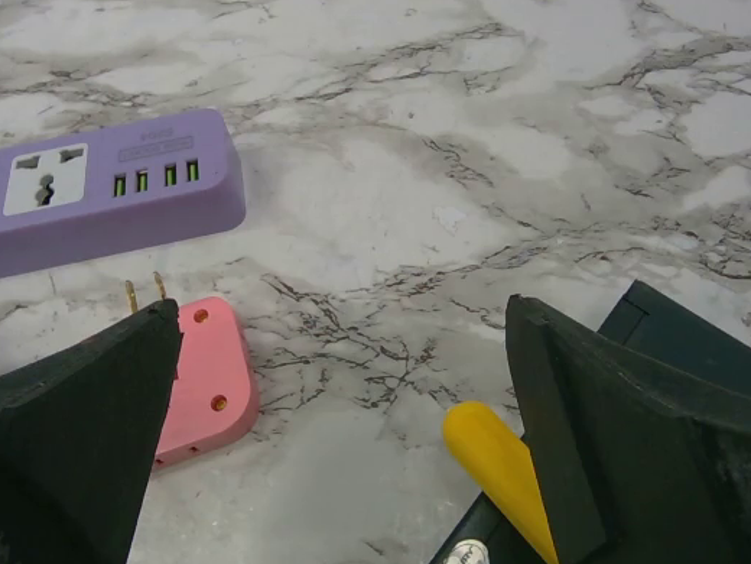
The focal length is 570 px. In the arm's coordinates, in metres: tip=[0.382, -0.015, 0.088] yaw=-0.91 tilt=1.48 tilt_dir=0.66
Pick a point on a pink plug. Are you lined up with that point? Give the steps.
Pink plug: pixel (207, 382)
Going straight down, the gripper lands at: (365, 409)
Error right in the image ≈ -0.056 m
Error up in the image ≈ 0.006 m
Image right, in the arm's axes = (cos(yaw), sin(yaw)) = (cos(-0.91), sin(-0.91)) = (0.614, -0.790)
Image up, in the arm's axes = (-sin(yaw), cos(yaw)) = (0.790, 0.614)
Move = error right × image right + error up × image up = -0.056 × (0.614, -0.790) + 0.006 × (0.790, 0.614) = (-0.030, 0.048) m
Goal = tip + move = (0.382, -0.015) + (-0.030, 0.048) = (0.352, 0.033) m
Length of the move = √((-0.030)² + 0.048²) = 0.057 m
Lined up (within 0.02 m)? 0.057 ≥ 0.02, so no
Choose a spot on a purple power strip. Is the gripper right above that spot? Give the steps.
Purple power strip: pixel (61, 185)
Going straight down, the gripper lands at: (365, 409)
Error right in the image ≈ -0.126 m
Error up in the image ≈ 0.088 m
Image right, in the arm's axes = (cos(yaw), sin(yaw)) = (cos(-0.91), sin(-0.91)) = (0.614, -0.790)
Image up, in the arm's axes = (-sin(yaw), cos(yaw)) = (0.790, 0.614)
Move = error right × image right + error up × image up = -0.126 × (0.614, -0.790) + 0.088 × (0.790, 0.614) = (-0.008, 0.154) m
Goal = tip + move = (0.382, -0.015) + (-0.008, 0.154) = (0.374, 0.139) m
Length of the move = √((-0.008)² + 0.154²) = 0.154 m
Lined up (within 0.02 m)? 0.154 ≥ 0.02, so no
